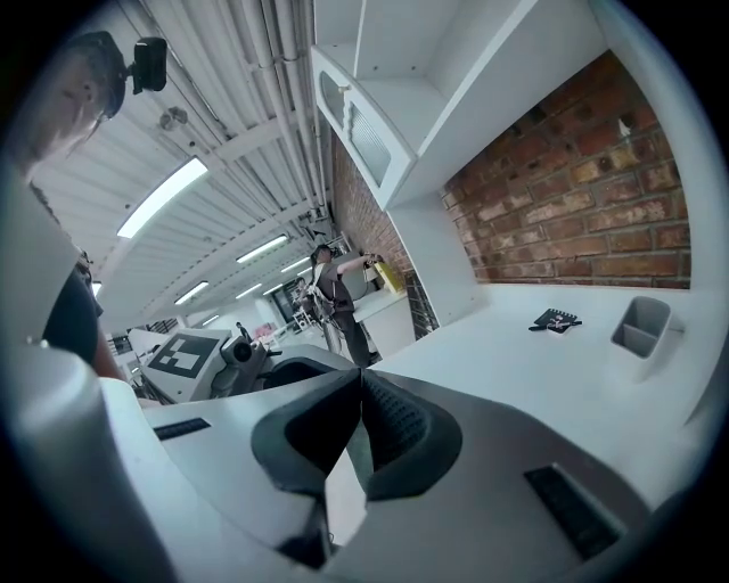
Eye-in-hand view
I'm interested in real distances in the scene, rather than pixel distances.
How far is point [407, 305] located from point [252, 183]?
258.6 centimetres
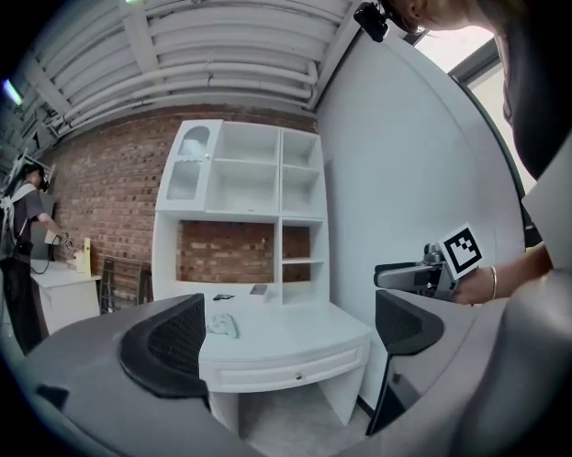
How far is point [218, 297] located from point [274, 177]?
83.8 centimetres
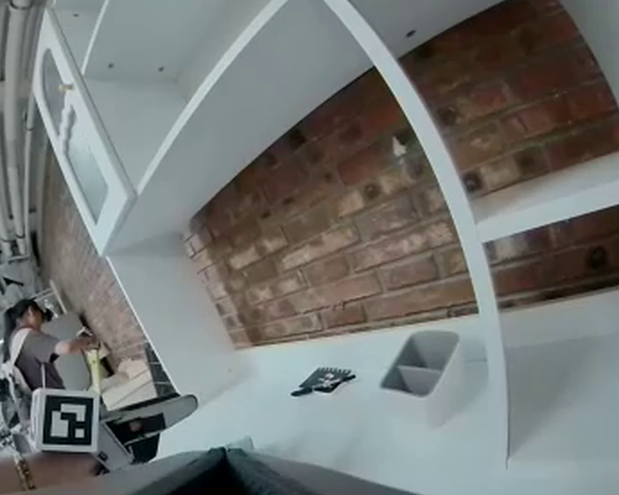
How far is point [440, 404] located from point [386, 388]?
8.4 centimetres
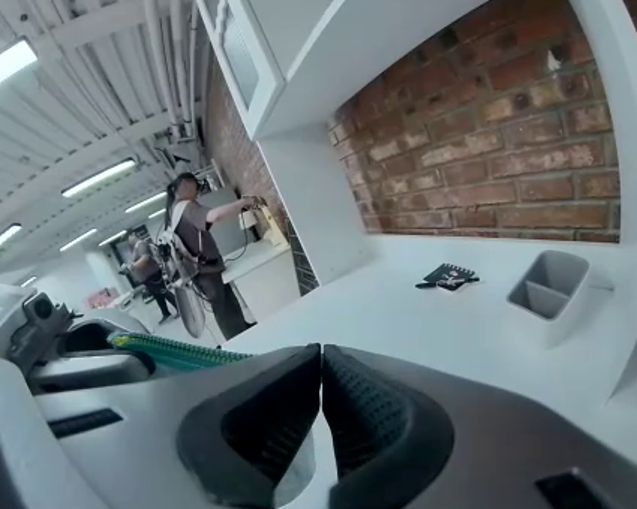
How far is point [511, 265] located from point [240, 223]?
259.0 centimetres
